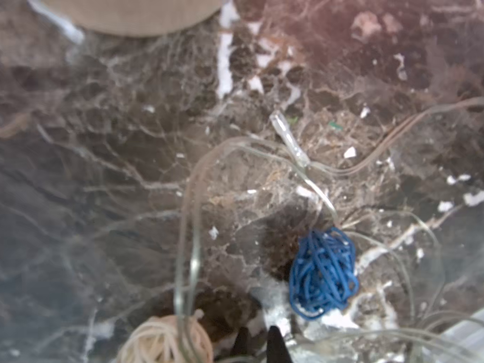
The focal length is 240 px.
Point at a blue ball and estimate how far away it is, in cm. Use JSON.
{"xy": [323, 280], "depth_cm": 8.4}
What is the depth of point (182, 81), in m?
0.10
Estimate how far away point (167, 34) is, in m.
0.10
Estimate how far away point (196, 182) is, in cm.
9.6
